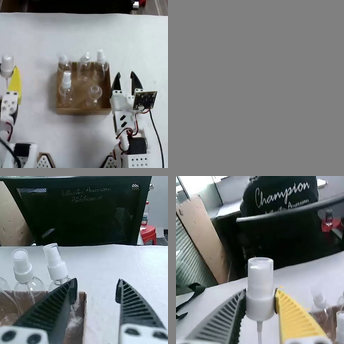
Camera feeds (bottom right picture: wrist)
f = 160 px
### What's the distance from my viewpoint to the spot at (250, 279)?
roughly 113 millimeters

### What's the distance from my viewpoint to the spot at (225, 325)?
roughly 82 millimeters

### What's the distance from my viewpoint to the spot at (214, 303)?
roughly 464 millimeters

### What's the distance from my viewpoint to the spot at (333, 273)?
roughly 465 millimeters

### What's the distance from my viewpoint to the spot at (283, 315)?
roughly 96 millimeters

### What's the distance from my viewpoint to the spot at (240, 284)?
roughly 502 millimeters

